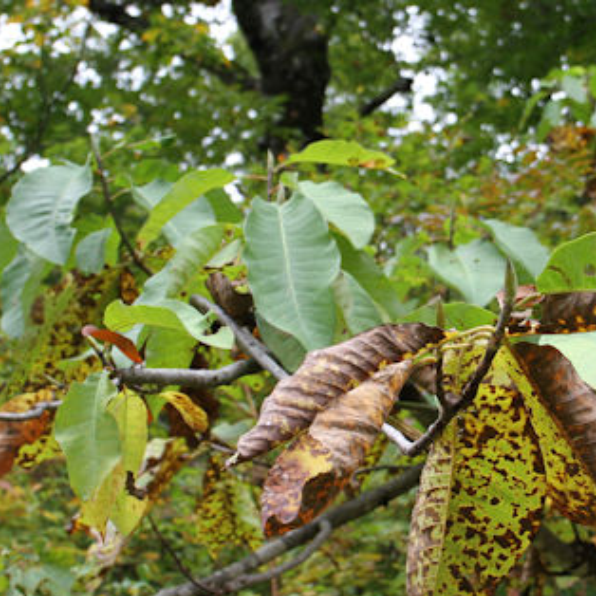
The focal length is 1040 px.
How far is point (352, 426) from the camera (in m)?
0.591
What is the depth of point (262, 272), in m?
0.792
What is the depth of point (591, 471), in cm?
64.6
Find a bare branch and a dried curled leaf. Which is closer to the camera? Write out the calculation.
Bare branch: at (475, 376), depth ≈ 59.6 cm
Dried curled leaf: at (473, 503), depth ≈ 67.5 cm
Comparison: 59.6 < 67.5
Closer to the camera: bare branch
